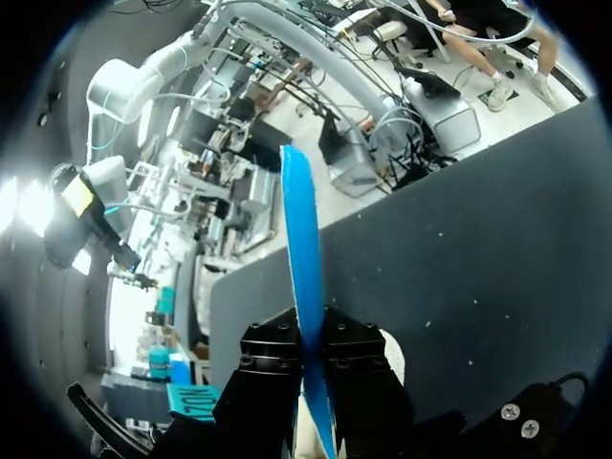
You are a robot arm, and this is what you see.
1. Distance, the point at (186,101) to the point at (424,93), in cm? Format: JSON
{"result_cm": 525.1}
2. From this vantage point, how far off is the point at (332,355), in cm? Format: JSON
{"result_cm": 7.4}
3. Does the point at (254,249) fall at a range of less than 290 cm from the camera? Format: JSON
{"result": true}
4. In this picture, how far from the camera is the point at (274,306), in cm? Format: JSON
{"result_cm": 30.8}
5. The point at (164,131) — depth, in cm? Format: JSON
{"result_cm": 363.8}
6. I'm trying to figure out if the point at (186,101) or the point at (424,93) is closer to the camera. Which? Format: JSON
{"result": "point at (424,93)"}
7. What's the distance between the point at (274,306) and the point at (254,249), in cm? Format: JSON
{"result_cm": 186.7}
